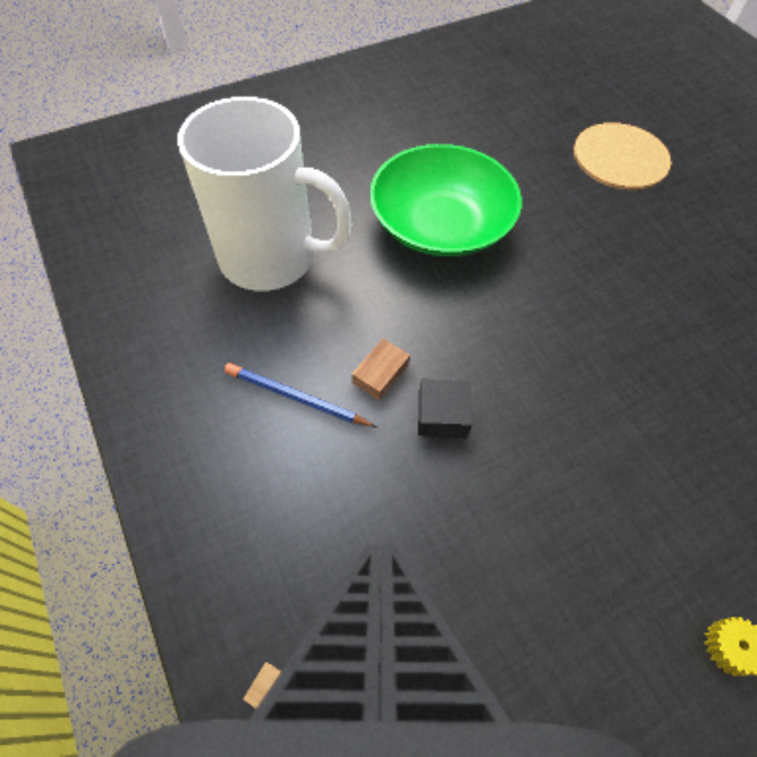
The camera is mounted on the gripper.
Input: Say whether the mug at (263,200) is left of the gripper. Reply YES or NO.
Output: YES.
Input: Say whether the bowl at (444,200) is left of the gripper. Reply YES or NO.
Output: NO.
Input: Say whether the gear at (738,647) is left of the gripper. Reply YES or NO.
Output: NO.
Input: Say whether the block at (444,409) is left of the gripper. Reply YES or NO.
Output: NO.
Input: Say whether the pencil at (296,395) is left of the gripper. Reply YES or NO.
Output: YES.
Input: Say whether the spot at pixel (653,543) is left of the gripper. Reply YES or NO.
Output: NO.
